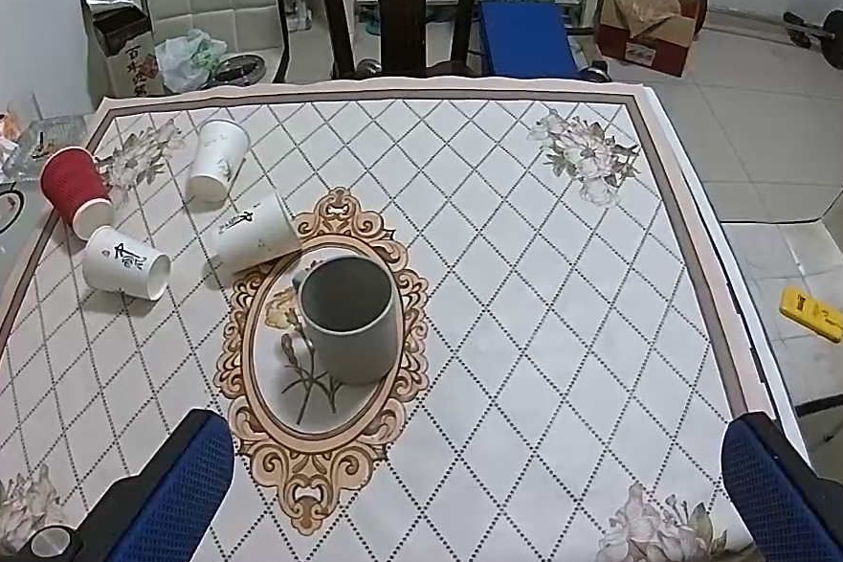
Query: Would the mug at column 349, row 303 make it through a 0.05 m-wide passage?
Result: nope
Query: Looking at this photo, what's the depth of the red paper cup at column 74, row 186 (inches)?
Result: Roughly 23.5 in.
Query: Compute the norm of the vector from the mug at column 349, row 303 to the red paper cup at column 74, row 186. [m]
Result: About 0.404 m apart.
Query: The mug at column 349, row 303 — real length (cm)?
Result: It's 11.7 cm long.
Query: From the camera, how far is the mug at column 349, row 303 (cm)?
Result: 51.7 cm or so.
